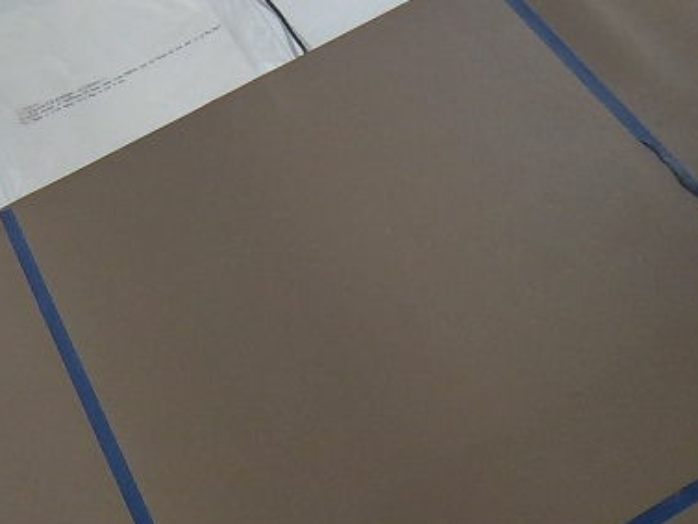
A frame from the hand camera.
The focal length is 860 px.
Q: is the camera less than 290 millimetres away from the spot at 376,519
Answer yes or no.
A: No.
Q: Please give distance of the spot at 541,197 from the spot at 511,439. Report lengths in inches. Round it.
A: Roughly 7 inches.
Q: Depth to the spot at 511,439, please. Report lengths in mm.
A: Its depth is about 497 millimetres.
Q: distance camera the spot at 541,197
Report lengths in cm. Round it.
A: I'd estimate 58 centimetres.
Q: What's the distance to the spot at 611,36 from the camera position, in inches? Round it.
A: 25 inches or so.
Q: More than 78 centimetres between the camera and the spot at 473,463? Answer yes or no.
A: No.
